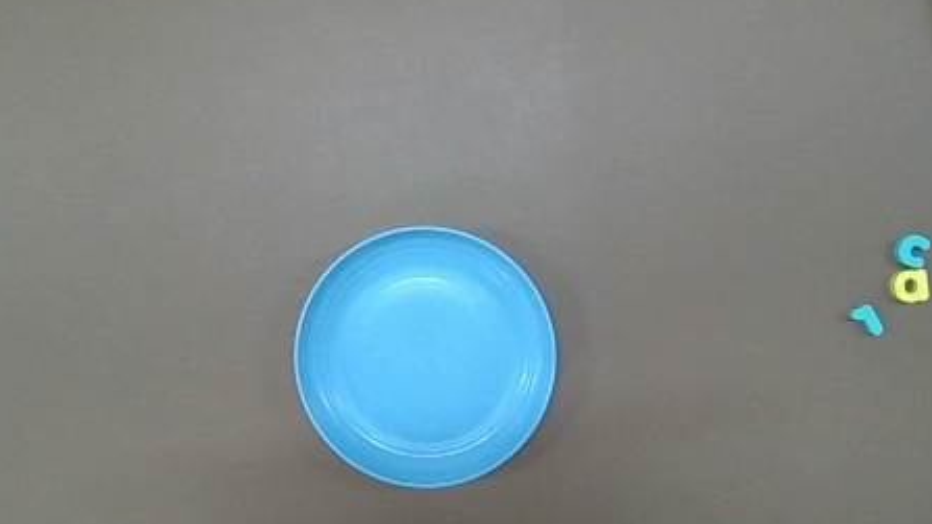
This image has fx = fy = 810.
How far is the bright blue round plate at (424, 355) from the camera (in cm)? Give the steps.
True span: about 19.6 cm
Opposite edges: (333, 265), (517, 449)
Apparent span = sqrt((517 - 333)^2 + (449 - 265)^2) = 260 px
Depth = focal length * true span / apparent span = 810 * 19.6 / 260 = 61.1 cm
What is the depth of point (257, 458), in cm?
63.8
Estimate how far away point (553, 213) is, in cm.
62.6
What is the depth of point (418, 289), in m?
0.624
